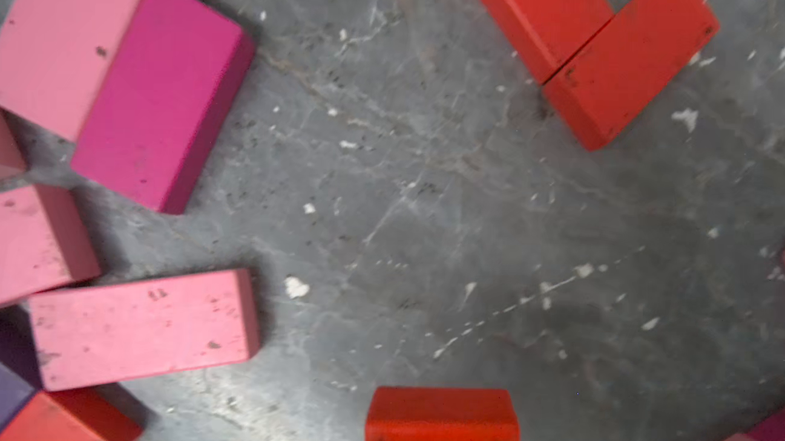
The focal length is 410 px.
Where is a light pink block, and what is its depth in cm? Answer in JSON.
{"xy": [134, 330], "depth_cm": 12.4}
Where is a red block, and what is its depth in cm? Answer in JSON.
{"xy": [603, 88], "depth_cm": 14.6}
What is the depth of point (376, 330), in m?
0.152
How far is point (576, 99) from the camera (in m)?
0.145
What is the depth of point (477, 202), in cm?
15.6
